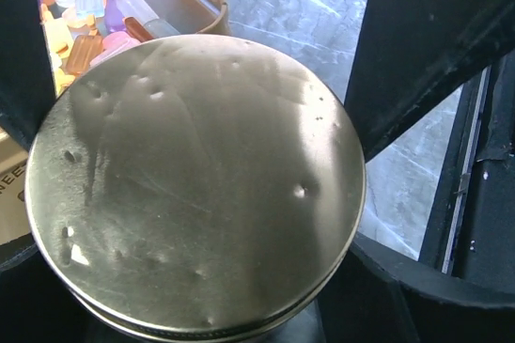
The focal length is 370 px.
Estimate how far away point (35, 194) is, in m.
0.081
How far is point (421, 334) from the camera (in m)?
0.065
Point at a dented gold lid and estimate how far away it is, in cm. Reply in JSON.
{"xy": [195, 186], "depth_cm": 8.2}
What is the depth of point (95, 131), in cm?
8.9
